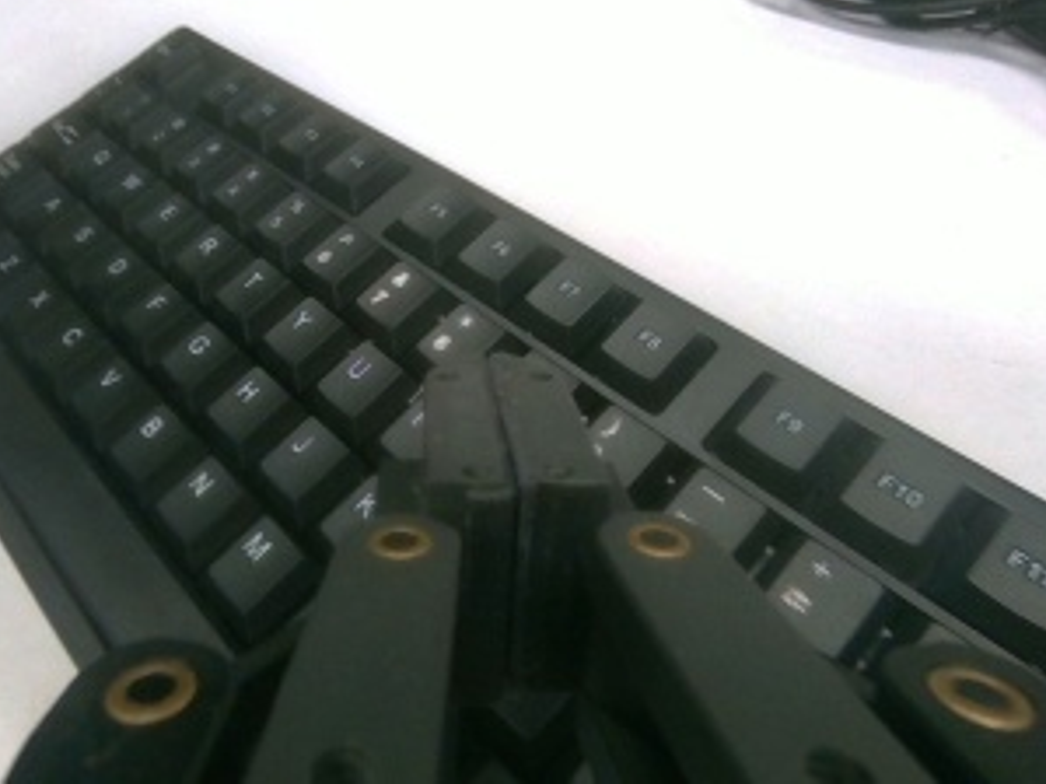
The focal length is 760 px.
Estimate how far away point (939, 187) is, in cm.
17.6
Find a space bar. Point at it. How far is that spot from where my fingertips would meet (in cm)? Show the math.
Where the fingertips would meet: at (478, 408), depth ≈ 11.2 cm
Space bar: at (117, 582), depth ≈ 14.0 cm
Forward = object depth - fingertip depth = 14.0 - 11.2 = 2.8 cm
Right of the fingertips ≈ -6.4 cm
Down from the fingertips ≈ 3.4 cm
Distance = sqrt(forward^2 + right^2 + down^2) = sqrt(2.8^2 + (-6.4)^2 + 3.4^2) = 7.8 cm
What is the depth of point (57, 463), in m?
0.159
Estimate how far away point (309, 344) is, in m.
0.158
